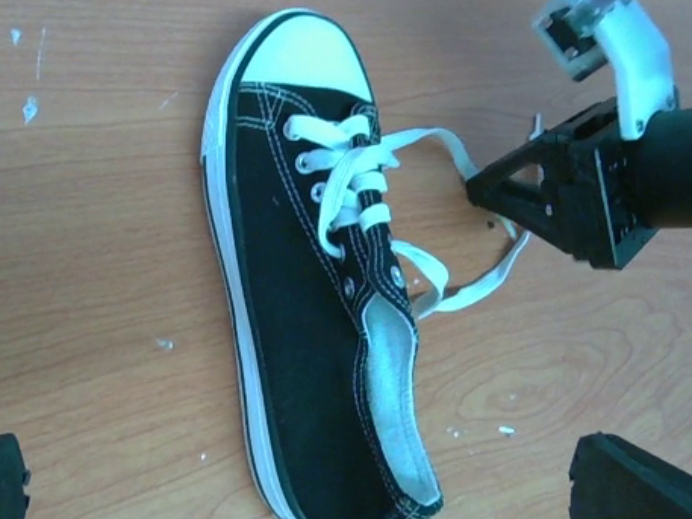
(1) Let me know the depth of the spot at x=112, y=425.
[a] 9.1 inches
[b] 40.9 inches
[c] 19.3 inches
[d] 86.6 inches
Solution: a
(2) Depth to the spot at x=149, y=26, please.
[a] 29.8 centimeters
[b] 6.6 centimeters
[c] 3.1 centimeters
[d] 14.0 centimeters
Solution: a
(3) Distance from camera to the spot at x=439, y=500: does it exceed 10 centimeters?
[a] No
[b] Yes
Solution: b
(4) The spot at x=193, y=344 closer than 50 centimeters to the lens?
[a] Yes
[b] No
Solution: a
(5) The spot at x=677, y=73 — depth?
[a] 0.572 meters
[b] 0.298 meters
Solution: a
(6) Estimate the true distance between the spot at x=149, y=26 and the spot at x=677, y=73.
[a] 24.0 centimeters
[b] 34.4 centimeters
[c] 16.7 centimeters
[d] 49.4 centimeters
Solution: d
